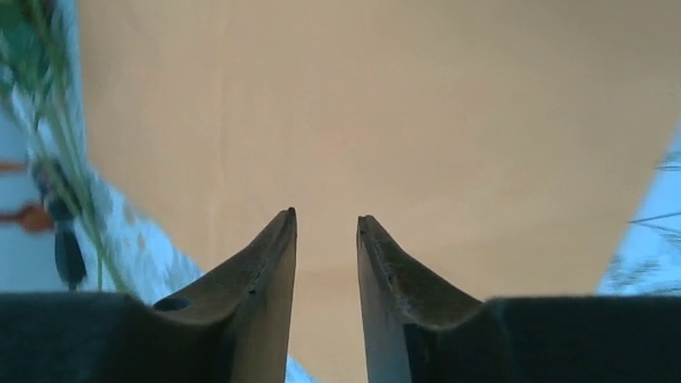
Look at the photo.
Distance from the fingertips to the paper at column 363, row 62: 13.9 cm.
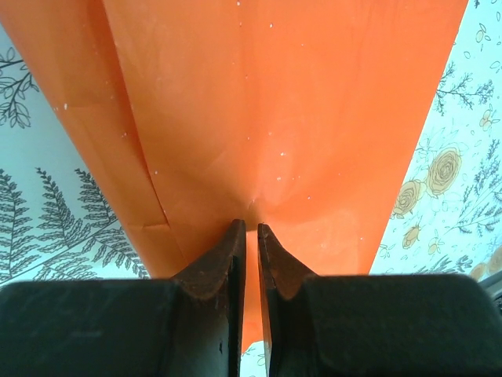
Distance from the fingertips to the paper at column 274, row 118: 5.3 cm.
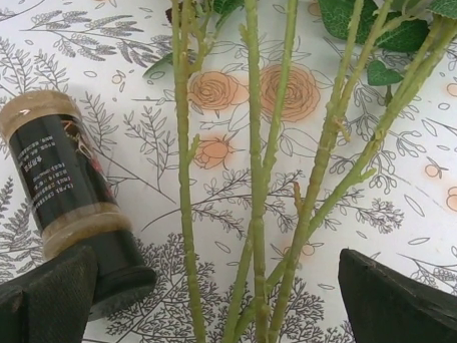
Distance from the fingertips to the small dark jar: 6.8 cm.
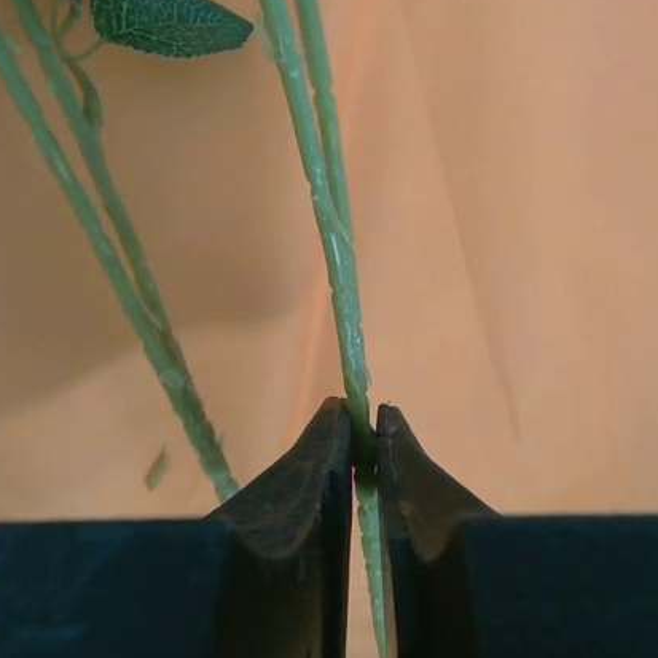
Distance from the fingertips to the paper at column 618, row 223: 14.5 cm.
